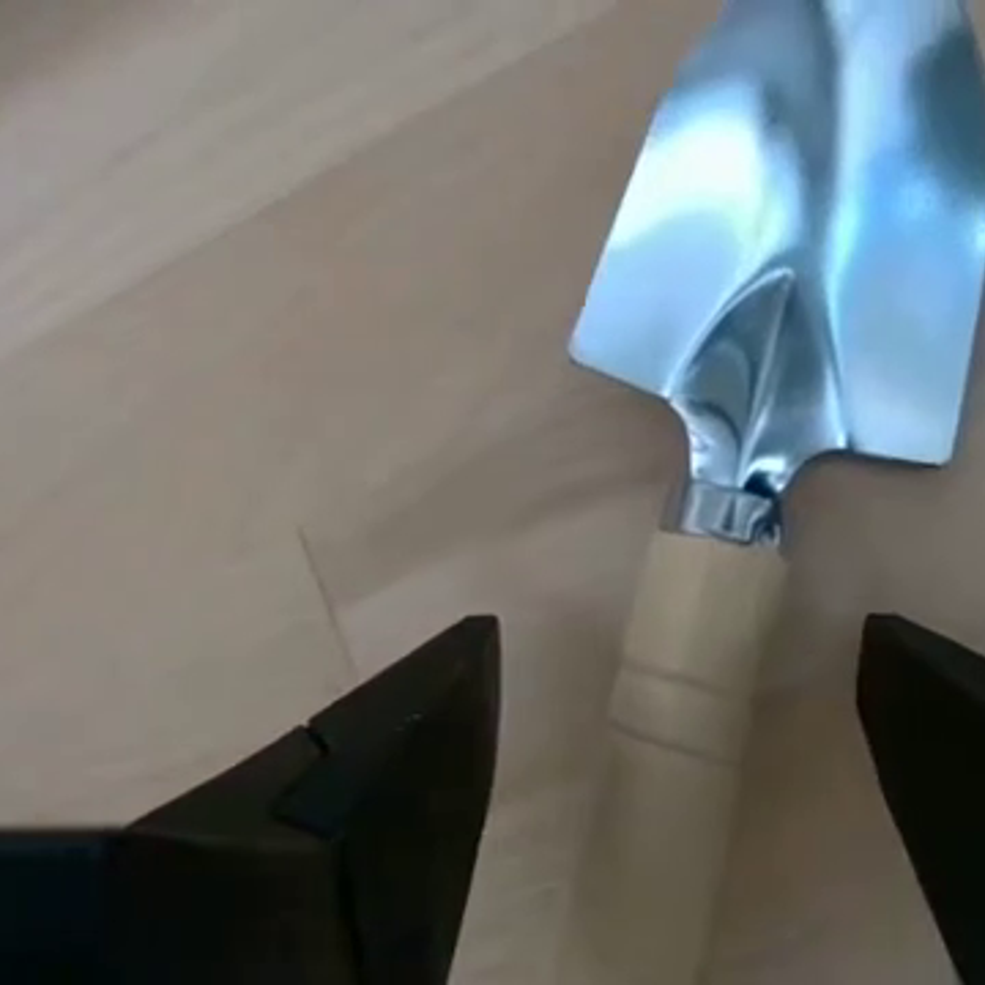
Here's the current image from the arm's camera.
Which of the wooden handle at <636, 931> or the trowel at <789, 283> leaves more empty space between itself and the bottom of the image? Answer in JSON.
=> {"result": "the trowel"}
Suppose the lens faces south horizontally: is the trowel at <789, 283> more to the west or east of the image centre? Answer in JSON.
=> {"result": "west"}
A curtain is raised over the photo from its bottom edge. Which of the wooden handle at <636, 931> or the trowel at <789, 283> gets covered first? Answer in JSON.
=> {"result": "the wooden handle"}
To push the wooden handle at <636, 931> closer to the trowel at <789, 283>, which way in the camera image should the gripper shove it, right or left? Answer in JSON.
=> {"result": "right"}
